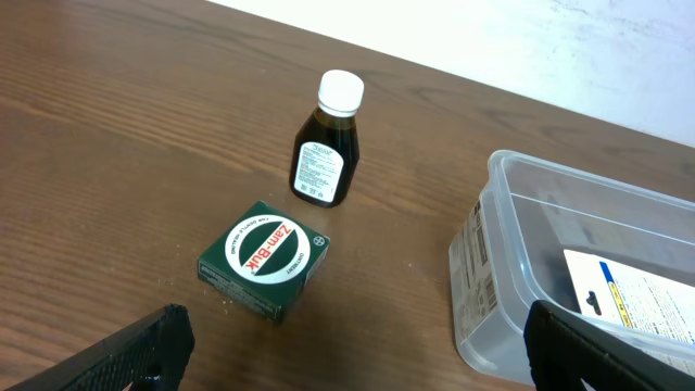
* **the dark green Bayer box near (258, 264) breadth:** 6.3 centimetres.
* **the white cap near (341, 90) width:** 2.9 centimetres.
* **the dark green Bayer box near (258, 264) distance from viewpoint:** 22.9 centimetres.
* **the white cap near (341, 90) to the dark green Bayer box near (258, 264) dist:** 12.9 centimetres.
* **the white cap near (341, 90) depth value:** 24.1 centimetres.
